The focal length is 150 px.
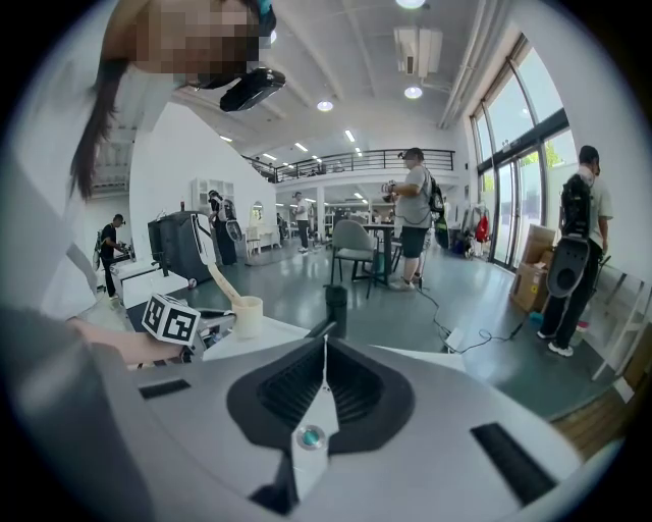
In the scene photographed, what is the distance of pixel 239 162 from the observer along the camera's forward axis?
3.334 meters

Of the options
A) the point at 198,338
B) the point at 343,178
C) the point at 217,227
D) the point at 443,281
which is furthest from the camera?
the point at 343,178

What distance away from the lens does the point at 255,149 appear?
6.669 m

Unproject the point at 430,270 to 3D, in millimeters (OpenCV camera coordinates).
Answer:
(1853, 147, 2488)

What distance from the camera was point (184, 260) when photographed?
5.266 ft

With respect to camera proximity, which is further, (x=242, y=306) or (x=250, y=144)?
(x=250, y=144)

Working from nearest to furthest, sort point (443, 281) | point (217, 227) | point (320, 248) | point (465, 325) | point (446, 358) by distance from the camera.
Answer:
point (446, 358) → point (465, 325) → point (443, 281) → point (217, 227) → point (320, 248)

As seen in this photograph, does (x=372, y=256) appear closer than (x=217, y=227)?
Yes

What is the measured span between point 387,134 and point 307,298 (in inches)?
269.47

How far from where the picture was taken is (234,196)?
327.9 cm

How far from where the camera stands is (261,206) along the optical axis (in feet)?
13.957

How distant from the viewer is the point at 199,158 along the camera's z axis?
2.329 m

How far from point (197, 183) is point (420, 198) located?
12.696 ft

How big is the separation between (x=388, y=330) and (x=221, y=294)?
73.02 inches

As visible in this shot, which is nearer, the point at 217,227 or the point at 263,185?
the point at 217,227

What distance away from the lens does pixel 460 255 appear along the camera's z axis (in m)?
3.777

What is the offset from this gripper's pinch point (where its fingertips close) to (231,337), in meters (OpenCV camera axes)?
(-0.261, 0.157, 0.254)

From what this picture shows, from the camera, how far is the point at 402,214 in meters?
1.585

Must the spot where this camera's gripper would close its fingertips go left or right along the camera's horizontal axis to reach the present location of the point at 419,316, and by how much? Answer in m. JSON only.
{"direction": "right", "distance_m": 0.823}

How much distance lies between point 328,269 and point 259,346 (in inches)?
91.11

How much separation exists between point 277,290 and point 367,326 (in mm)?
1169

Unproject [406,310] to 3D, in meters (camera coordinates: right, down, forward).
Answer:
(0.746, 0.454, 1.330)

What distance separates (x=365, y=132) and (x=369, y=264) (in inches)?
240.79

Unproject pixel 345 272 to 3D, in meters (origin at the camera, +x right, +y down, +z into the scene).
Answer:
(0.282, 0.163, 2.439)

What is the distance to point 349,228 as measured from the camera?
4.574 ft

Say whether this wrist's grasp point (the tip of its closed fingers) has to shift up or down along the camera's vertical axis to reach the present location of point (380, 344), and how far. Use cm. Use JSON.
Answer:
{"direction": "down", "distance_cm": 50.5}

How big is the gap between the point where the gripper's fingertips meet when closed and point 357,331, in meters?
1.110
